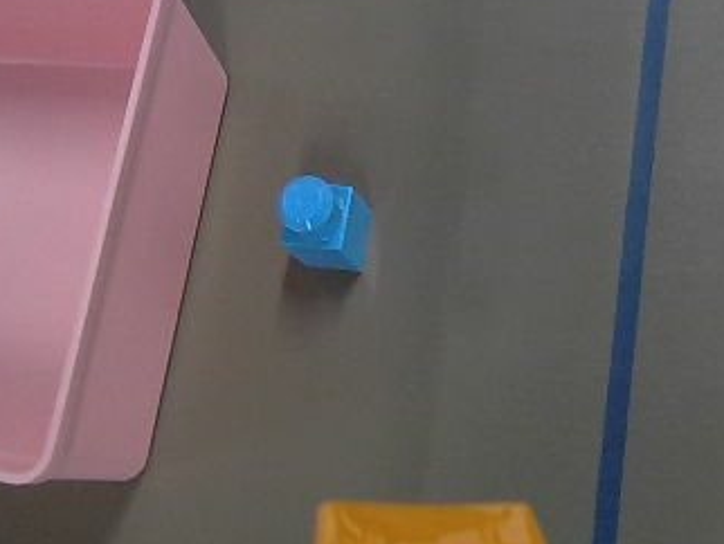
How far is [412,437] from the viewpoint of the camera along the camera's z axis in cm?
48.0

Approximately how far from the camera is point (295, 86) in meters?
0.547

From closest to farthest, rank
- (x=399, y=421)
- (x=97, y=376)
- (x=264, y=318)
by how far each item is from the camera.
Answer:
1. (x=97, y=376)
2. (x=399, y=421)
3. (x=264, y=318)

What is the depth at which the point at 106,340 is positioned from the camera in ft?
1.473

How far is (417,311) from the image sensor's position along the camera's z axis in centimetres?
49.6

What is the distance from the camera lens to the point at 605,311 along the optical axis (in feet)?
1.551

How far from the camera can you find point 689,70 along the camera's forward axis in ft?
1.618

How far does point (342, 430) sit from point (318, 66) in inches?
7.57

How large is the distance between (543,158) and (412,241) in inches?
2.92

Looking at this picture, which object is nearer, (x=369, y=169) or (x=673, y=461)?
(x=673, y=461)

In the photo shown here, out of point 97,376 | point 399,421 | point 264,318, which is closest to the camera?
point 97,376

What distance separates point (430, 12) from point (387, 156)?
3.20 inches

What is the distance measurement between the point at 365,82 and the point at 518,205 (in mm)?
107

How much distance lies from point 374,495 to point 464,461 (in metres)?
0.044

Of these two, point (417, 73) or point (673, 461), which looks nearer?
point (673, 461)

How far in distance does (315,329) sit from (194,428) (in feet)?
0.252

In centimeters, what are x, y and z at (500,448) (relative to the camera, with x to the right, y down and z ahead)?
(6.2, 7.9, 46.8)

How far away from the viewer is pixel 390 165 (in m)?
0.520

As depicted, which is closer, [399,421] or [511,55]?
[399,421]

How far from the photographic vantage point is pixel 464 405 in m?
0.477

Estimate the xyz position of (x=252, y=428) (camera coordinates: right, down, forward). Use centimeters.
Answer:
(-5.3, 7.5, 50.1)

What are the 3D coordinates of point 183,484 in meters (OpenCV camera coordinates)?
(-0.086, 0.103, 0.503)

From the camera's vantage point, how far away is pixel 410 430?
48.1 cm
